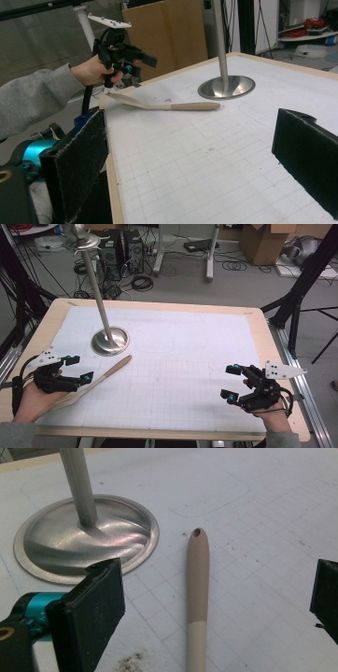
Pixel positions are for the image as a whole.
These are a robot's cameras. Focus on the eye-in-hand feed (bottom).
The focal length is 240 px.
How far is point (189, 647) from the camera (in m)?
0.188
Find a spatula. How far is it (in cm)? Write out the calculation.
Position in the image: (197, 598)
Opposite edges: (186, 609), (207, 609)
Span in pixels = 207 - 186 = 21 px
True span ≈ 1.8 cm
Depth = focal length * true span / span in pixels = 240 * 1.8 / 21 = 20.6 cm
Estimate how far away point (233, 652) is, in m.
0.191
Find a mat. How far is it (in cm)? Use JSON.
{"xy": [290, 511], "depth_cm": 34.3}
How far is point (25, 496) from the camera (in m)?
0.299
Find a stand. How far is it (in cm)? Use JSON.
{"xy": [87, 536], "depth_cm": 24.8}
